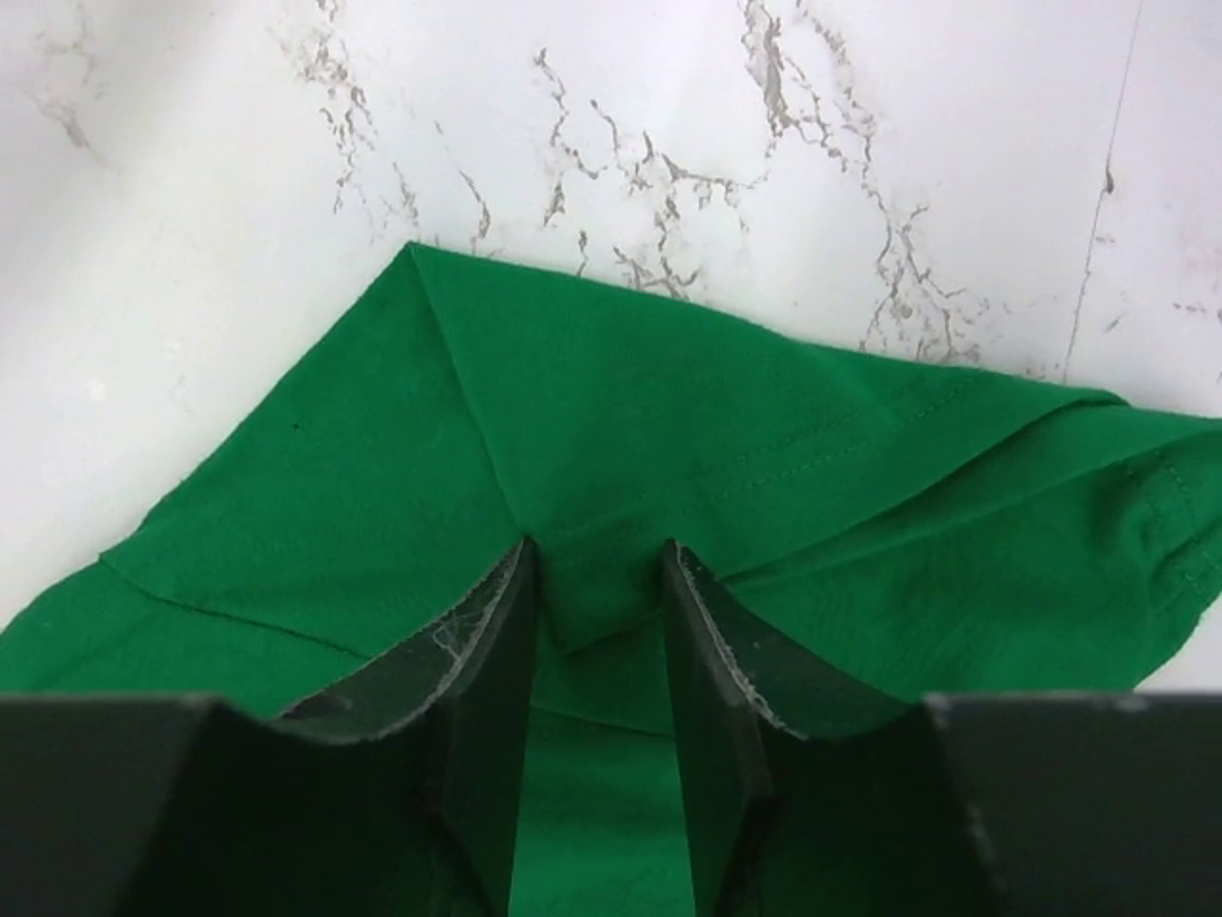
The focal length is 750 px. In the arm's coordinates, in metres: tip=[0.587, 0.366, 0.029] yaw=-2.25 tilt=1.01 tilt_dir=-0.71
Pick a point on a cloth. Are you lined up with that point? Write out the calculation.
Cloth: at (948, 530)
Spot straight below the gripper: (597, 564)
Offset right in the picture ≈ 0.072 m
Offset up in the picture ≈ 0.005 m
Picture right, in the arm's axes = (cos(yaw), sin(yaw)) = (cos(-2.25), sin(-2.25)) = (-0.628, -0.778)
Picture up, in the arm's axes = (-sin(yaw), cos(yaw)) = (0.778, -0.628)
Move = offset right * picture right + offset up * picture up = 0.072 * (-0.628, -0.778) + 0.005 * (0.778, -0.628) = (-0.041, -0.059) m
Goal = tip + move = (0.587, 0.366) + (-0.041, -0.059) = (0.546, 0.307) m
Distance to move = sqrt((-0.041)^2 + (-0.059)^2) = 0.072 m
Lined up (within 0.02 m)? 0.072 >= 0.02, so no
